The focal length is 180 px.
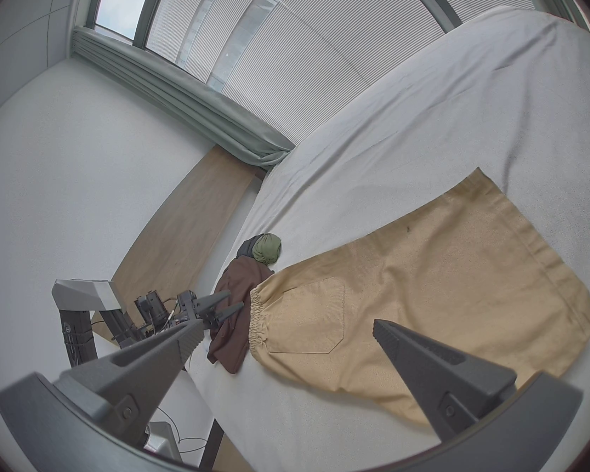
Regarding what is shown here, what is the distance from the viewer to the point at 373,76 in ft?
2.702

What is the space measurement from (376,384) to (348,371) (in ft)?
0.128

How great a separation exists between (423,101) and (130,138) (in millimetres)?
1600

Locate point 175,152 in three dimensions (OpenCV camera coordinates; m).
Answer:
(-0.837, -0.581, 1.066)

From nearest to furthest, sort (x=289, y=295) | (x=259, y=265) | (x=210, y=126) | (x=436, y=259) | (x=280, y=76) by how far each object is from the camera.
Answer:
1. (x=436, y=259)
2. (x=289, y=295)
3. (x=259, y=265)
4. (x=280, y=76)
5. (x=210, y=126)

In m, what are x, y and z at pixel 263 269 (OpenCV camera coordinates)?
(-0.095, 0.104, 0.551)

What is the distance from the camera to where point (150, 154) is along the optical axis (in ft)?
3.124

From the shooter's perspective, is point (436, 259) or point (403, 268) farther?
point (403, 268)

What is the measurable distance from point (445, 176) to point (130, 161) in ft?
4.856

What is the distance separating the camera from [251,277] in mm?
536

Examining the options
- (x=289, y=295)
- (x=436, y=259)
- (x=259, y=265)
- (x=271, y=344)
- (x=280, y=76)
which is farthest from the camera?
(x=280, y=76)

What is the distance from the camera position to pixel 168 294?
0.790 metres

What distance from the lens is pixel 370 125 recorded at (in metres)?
0.530

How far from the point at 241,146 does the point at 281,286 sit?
1.184 meters

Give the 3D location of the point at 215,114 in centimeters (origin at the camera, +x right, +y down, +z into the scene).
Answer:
(-55.3, -85.0, 106.7)

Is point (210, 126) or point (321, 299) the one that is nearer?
point (321, 299)

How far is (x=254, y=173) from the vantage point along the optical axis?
1.378 metres

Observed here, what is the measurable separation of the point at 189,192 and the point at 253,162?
0.523m

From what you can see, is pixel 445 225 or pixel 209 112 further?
pixel 209 112

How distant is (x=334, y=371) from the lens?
0.643ft

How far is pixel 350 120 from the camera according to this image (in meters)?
0.712

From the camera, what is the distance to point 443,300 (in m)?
0.173

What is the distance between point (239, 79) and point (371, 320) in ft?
4.952
